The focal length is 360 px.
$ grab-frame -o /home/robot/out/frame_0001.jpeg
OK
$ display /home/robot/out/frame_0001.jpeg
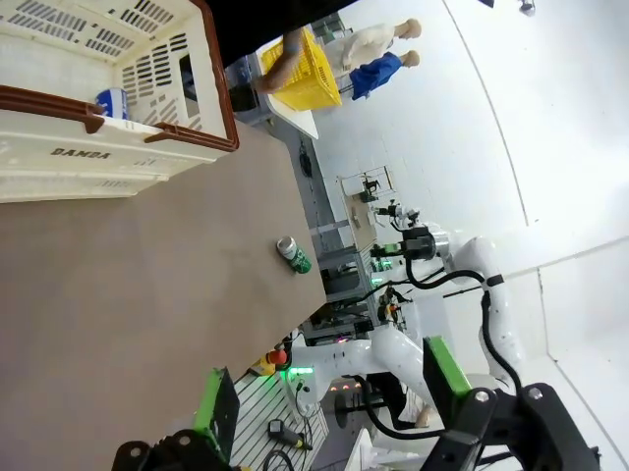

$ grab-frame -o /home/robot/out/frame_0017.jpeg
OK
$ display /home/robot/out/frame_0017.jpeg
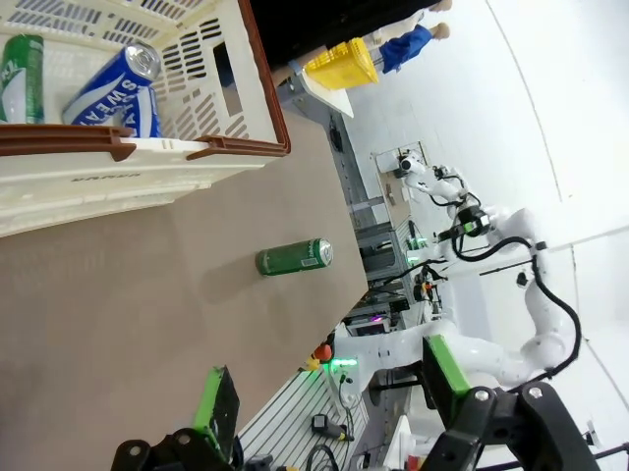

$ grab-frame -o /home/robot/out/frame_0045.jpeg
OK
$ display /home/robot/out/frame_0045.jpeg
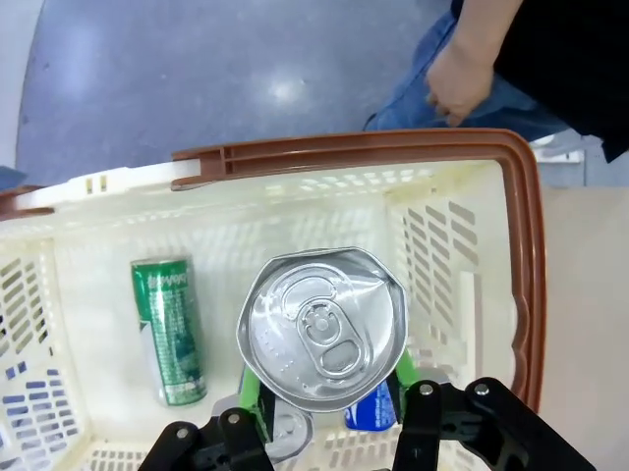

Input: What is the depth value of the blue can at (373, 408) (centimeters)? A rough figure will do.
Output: From where the picture was taken, the blue can at (373, 408) is about 29 cm away.
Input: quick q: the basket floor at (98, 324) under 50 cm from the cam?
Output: yes
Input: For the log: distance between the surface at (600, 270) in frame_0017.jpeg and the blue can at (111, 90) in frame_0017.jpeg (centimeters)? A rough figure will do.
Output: The 3D distance between the surface at (600, 270) in frame_0017.jpeg and the blue can at (111, 90) in frame_0017.jpeg comes to 501 cm.
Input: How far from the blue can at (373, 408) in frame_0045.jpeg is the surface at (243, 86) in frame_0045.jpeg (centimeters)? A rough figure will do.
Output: Measured point to point, the surface at (243, 86) in frame_0045.jpeg and the blue can at (373, 408) in frame_0045.jpeg are 106 cm apart.
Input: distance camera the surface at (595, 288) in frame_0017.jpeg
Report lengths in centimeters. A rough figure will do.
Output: The estimated depth of the surface at (595, 288) in frame_0017.jpeg from the camera is 349 cm.
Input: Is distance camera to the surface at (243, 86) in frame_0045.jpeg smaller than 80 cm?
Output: no
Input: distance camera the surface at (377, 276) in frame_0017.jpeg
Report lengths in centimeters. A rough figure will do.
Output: The depth of the surface at (377, 276) in frame_0017.jpeg is 279 cm.
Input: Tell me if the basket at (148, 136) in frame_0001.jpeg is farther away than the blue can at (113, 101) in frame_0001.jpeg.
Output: no
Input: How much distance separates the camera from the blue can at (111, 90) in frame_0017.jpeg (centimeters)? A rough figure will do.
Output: The blue can at (111, 90) in frame_0017.jpeg has a depth from the camera of 31 cm.
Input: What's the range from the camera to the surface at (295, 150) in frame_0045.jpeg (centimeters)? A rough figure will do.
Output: The distance between the lens and the surface at (295, 150) in frame_0045.jpeg is 13 cm.
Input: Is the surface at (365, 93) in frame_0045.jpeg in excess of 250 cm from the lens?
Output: no
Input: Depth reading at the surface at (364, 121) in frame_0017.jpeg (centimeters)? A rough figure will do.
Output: The image puts the surface at (364, 121) in frame_0017.jpeg at a depth of 423 cm.
